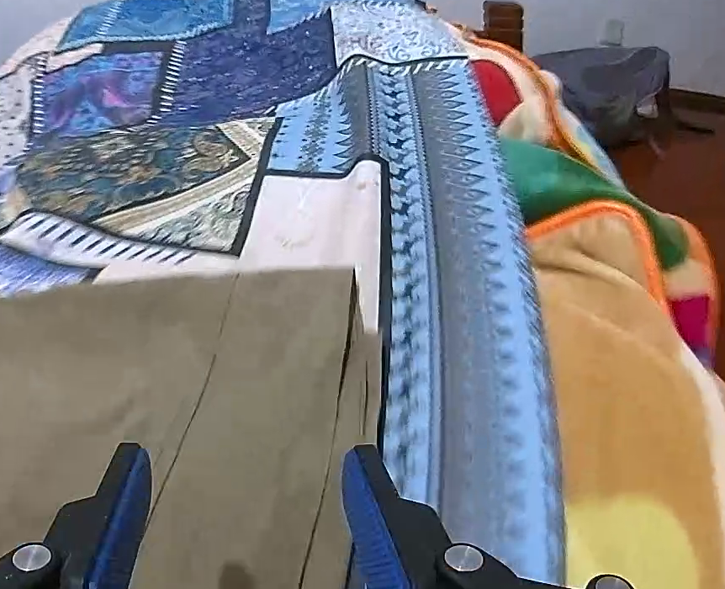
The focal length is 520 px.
Query: Depth of the orange blanket near x=636, y=448 from the viewer? (in millimetres)
(Use 'None' if it's out of view.)
Result: 215 millimetres
Query: Can you tell me which is farther away, the spot at pixel x=97, y=99 or the spot at pixel x=31, y=588?
Result: the spot at pixel x=97, y=99
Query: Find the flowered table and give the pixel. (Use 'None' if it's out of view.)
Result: None
Query: How far away does the spot at pixel x=57, y=210 sit from the point where this was shot? (in millimetres)
Result: 293 millimetres
